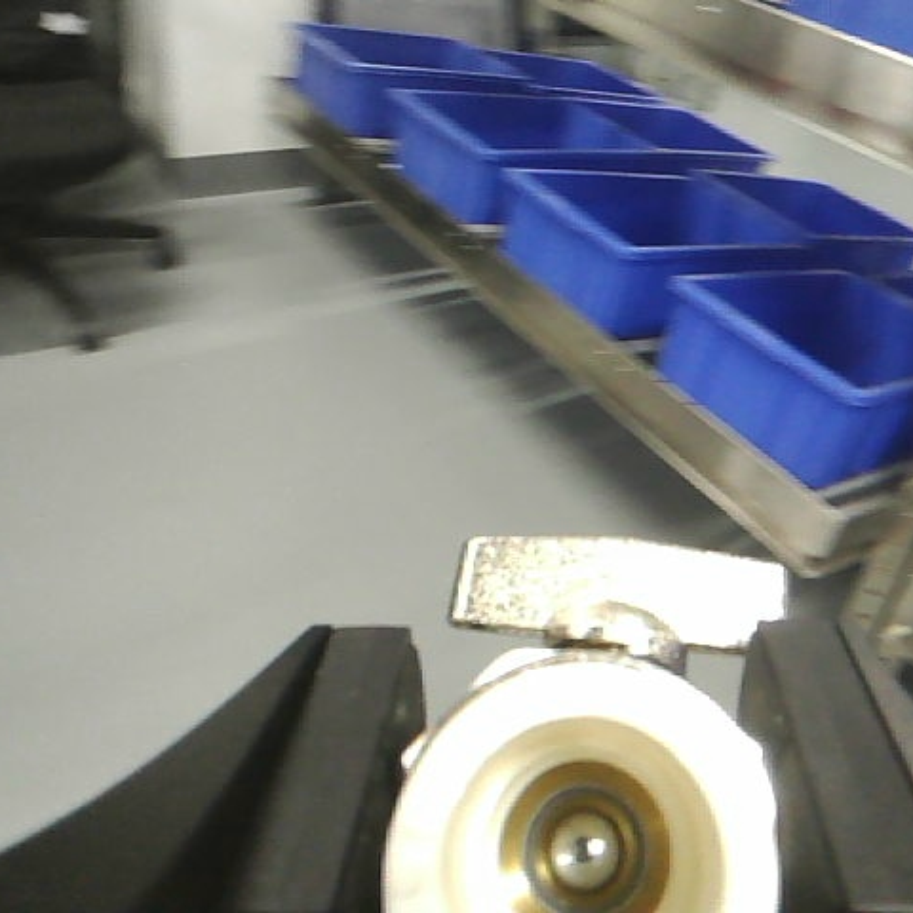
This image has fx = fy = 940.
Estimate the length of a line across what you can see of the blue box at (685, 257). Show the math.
Real size: about 52.0 cm
Edge pixels: (506, 251), (797, 262)
Apparent size = sqrt((797 - 506)^2 + (262 - 251)^2) = 291 px
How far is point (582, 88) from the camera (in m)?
2.392
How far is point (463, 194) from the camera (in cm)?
177.0
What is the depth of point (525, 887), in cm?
9.4
